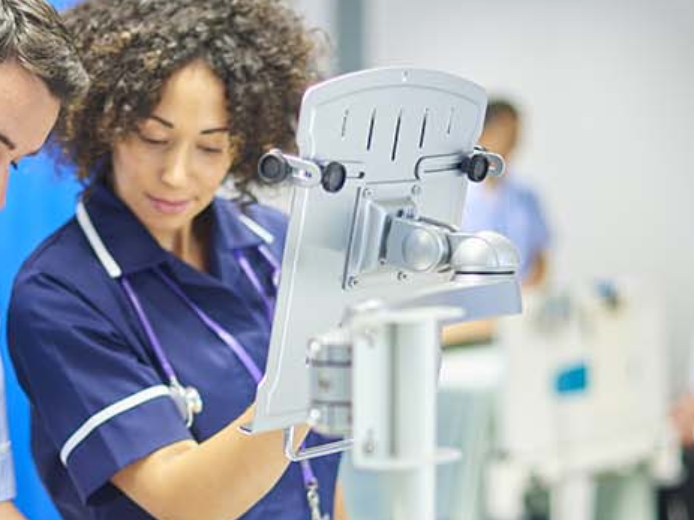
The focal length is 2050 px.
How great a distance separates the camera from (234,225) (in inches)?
88.4

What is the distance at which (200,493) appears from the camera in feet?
6.34

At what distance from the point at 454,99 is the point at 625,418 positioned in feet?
11.4

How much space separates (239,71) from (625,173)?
4.12 metres

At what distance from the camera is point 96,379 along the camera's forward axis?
2.02 meters

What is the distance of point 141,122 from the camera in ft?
6.76

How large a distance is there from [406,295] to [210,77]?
1.63 feet

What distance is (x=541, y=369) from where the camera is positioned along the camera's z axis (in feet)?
15.7

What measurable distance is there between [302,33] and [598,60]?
3.98 metres

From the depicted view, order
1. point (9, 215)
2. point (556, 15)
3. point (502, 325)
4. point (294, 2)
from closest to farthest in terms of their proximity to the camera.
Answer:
point (294, 2)
point (9, 215)
point (502, 325)
point (556, 15)

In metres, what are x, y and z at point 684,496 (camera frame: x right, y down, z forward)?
(0.89, 0.63, 5.38)

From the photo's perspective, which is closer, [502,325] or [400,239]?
[400,239]

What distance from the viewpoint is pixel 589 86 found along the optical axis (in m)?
6.11

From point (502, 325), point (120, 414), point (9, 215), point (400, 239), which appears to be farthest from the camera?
point (502, 325)

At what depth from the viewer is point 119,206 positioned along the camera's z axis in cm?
214

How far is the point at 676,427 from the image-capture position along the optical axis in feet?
18.3

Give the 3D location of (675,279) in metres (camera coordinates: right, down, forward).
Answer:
(0.98, 0.06, 6.09)

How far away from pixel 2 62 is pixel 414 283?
16.0 inches

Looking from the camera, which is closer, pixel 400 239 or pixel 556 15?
pixel 400 239

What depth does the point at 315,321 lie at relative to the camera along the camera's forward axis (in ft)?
5.52

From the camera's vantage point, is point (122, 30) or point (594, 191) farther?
point (594, 191)

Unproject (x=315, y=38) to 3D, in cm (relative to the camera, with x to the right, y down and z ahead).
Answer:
(-3, -25, 230)

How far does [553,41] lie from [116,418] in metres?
4.29
